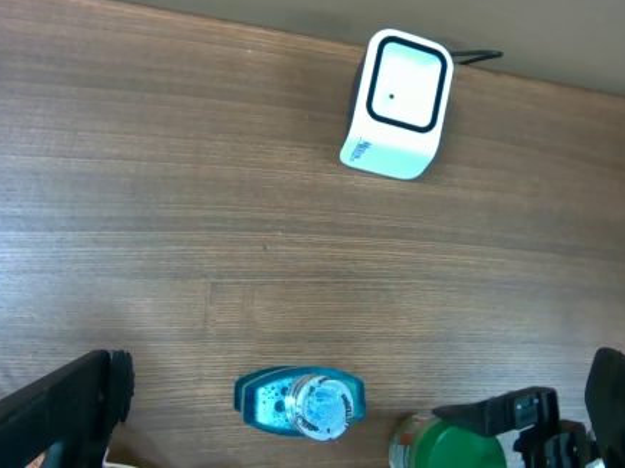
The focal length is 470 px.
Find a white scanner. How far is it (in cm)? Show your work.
Location: (401, 94)
Endpoints: (383, 175), (414, 36)
Size in the image = sqrt((414 - 383)**2 + (175 - 36)**2) = 142 px
Actual size ~ 14.1 cm
Depth = focal length * actual size / size in the image = 470 * 14.1 / 142 = 46.7 cm
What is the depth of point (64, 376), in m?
0.079
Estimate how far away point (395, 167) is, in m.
0.482
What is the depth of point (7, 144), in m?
0.403
